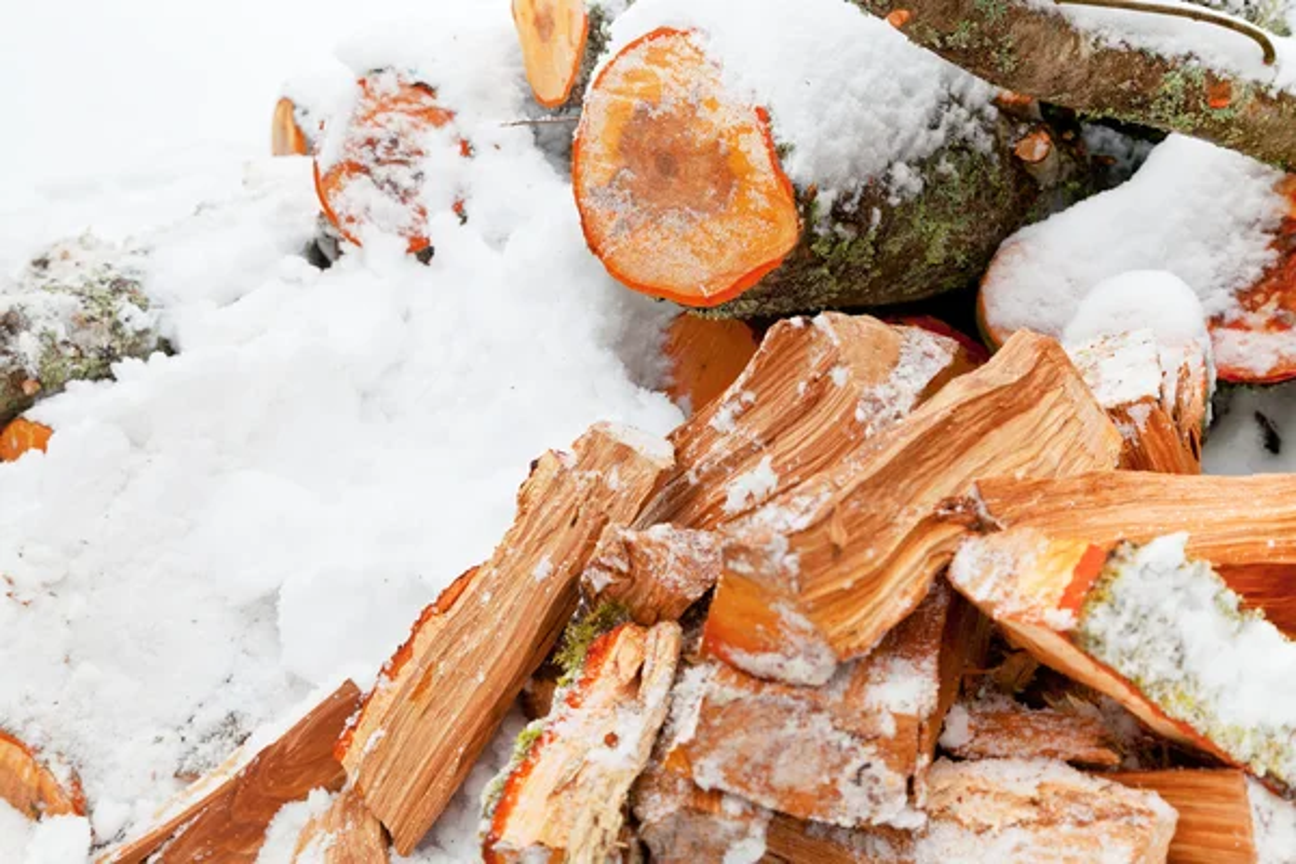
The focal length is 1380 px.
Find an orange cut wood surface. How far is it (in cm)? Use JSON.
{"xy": [679, 176], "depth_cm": 110.9}
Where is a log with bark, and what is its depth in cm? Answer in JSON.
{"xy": [767, 186], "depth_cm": 110.0}
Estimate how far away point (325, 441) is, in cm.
130.6
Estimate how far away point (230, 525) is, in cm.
123.8
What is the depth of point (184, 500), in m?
1.259
